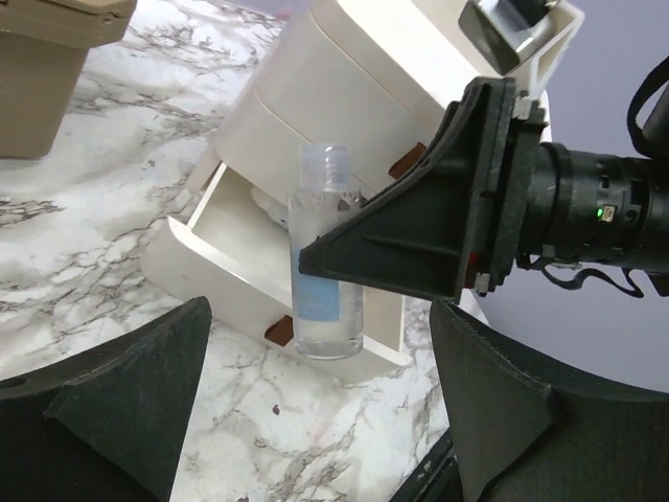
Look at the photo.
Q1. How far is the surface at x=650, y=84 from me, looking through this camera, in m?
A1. 0.179 m.

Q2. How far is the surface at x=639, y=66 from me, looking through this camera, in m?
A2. 0.538 m.

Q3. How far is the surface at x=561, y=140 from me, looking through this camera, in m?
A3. 0.615 m.

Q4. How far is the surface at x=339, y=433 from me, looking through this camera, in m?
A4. 0.416 m.

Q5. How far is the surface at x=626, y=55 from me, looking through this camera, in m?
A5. 0.544 m.

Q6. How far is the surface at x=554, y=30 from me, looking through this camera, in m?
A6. 0.187 m.

